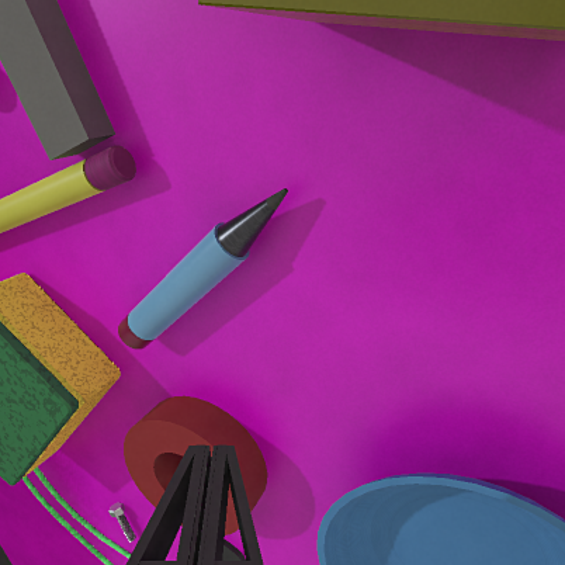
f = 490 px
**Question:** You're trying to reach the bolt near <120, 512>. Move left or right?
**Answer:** left

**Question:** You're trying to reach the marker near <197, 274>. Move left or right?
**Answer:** left

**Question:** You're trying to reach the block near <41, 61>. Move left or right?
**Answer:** left

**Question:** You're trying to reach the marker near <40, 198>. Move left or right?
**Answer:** left

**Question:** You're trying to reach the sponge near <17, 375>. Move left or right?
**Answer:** left

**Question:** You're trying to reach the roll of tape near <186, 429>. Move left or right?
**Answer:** left

